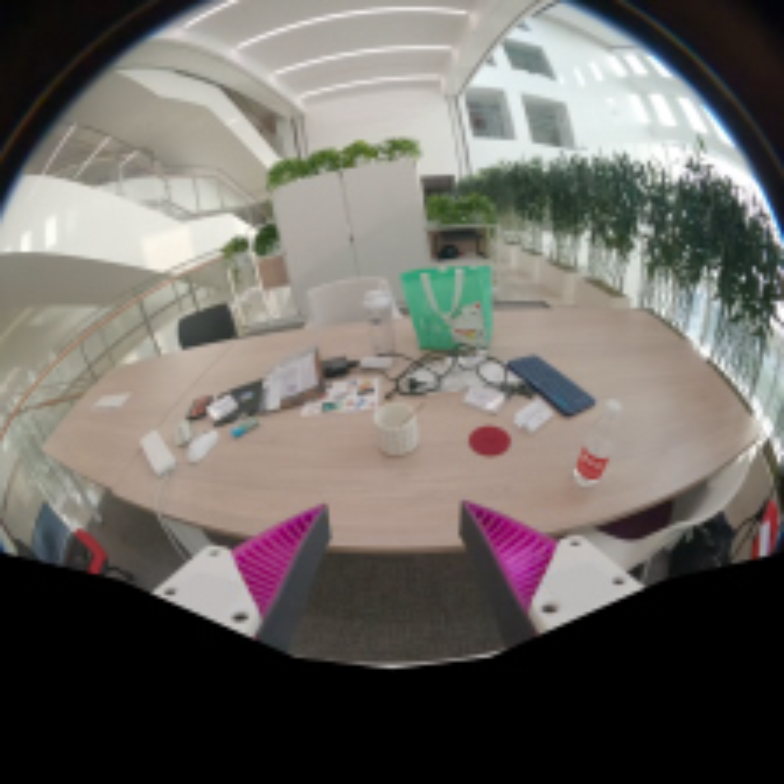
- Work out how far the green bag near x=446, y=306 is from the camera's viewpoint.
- 86.4 cm
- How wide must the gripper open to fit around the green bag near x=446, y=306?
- 24.3 cm
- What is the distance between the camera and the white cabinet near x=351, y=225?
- 271.8 cm
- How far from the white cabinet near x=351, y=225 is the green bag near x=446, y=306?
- 238.9 cm
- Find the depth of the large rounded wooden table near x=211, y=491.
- 56.8 cm
